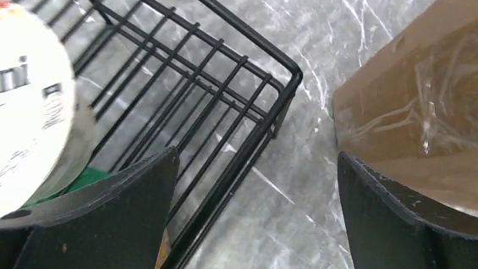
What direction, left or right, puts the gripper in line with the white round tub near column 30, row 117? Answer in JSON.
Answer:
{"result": "left"}
